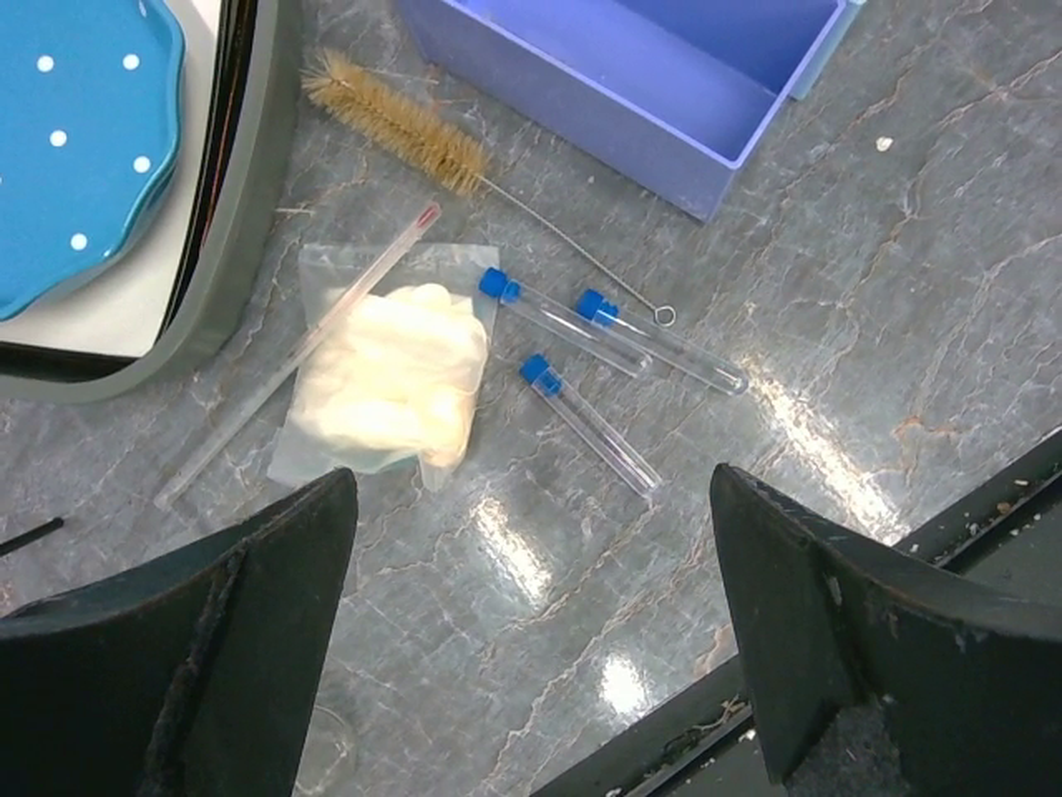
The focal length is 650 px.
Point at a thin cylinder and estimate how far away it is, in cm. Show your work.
Pixel: (569, 405)
Opposite edges: (526, 361), (654, 489)
Size in pixels = √((654 − 526)² + (489 − 361)²) = 181 px
True size ≈ 8.2 cm
Distance = focal length × true size / size in pixels = 650 × 8.2 / 181 = 29.4 cm
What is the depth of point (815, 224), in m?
0.300
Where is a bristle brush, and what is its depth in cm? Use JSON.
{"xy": [433, 145], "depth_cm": 30.2}
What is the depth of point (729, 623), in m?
0.294
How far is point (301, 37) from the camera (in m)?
0.311
